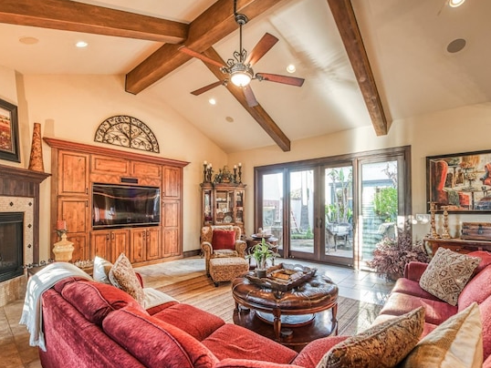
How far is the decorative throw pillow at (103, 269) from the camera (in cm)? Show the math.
Edge pixels: (102, 257), (102, 282)
Actual span ≈ 21.2 cm
Span in pixels = 282 - 257 = 25 px
Focal length ≈ 270 px
Depth = focal length * actual span / span in pixels = 270 * 21.2 / 25 = 229.0 cm
